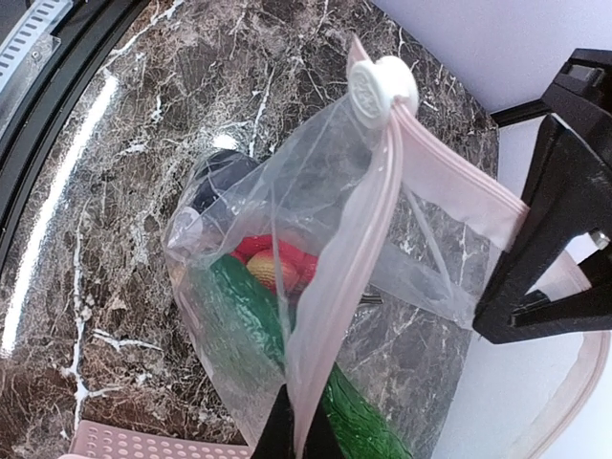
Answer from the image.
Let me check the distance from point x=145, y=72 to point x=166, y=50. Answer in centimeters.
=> The 3D distance between point x=145, y=72 and point x=166, y=50 comes to 4 cm.
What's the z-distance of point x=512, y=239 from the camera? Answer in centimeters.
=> Point x=512, y=239 has a depth from the camera of 8 cm.
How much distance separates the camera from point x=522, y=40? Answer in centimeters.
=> From where the picture was taken, point x=522, y=40 is about 47 cm away.
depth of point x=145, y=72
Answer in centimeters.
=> Along the camera's viewing axis, point x=145, y=72 is 30 cm out.
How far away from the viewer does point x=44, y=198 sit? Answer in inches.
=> Relative to the camera, point x=44, y=198 sits at a depth of 10 in.
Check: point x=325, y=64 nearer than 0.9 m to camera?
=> Yes.
